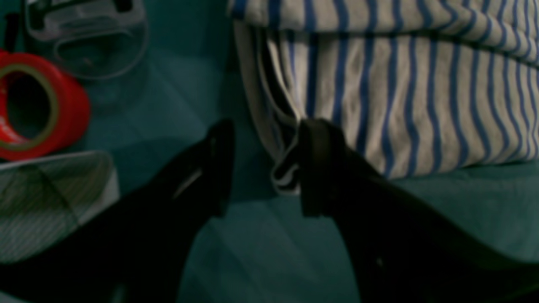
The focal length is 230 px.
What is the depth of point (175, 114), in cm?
12.7
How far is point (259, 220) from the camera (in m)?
0.147
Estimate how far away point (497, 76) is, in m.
0.170
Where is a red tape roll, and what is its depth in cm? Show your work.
Pixel: (66, 126)
Edge pixels: (45, 59), (45, 154)
Span in the image = 154 - 59 = 95 px
Actual span ≈ 4.3 cm
Depth = focal length * actual span / span in the image = 230 * 4.3 / 95 = 10.4 cm
